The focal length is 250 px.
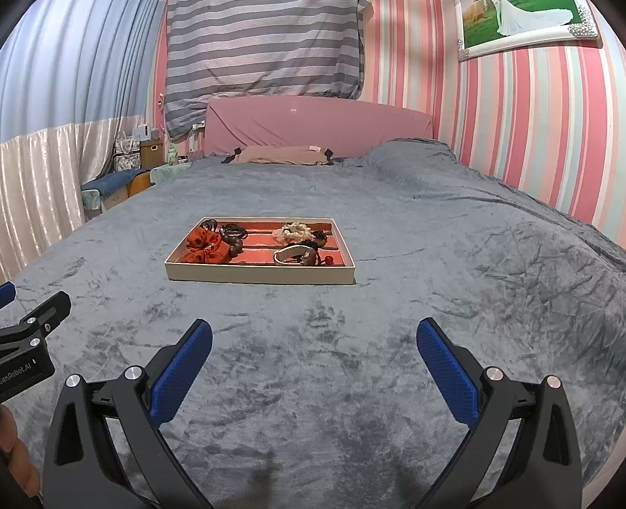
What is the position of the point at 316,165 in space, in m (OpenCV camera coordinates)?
(0.026, -0.602, 1.615)

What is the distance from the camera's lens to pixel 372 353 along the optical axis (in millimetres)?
295

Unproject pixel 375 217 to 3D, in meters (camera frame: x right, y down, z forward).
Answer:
(0.195, -0.115, 0.761)

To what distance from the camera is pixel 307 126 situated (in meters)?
1.863

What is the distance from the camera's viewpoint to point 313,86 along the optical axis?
1779 mm

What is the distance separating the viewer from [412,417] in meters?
0.211

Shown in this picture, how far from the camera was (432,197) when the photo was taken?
853mm

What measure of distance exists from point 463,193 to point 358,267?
550 millimetres

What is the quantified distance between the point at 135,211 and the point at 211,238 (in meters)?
0.508

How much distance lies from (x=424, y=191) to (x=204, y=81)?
200.8cm

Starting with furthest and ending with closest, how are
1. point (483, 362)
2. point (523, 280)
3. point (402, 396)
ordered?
point (523, 280)
point (483, 362)
point (402, 396)

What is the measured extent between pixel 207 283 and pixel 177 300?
0.202 ft

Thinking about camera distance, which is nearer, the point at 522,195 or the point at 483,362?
the point at 483,362

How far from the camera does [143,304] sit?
328 millimetres

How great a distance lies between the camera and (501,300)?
0.368m

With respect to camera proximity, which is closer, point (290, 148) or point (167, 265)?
point (167, 265)

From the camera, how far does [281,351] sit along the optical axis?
0.289m
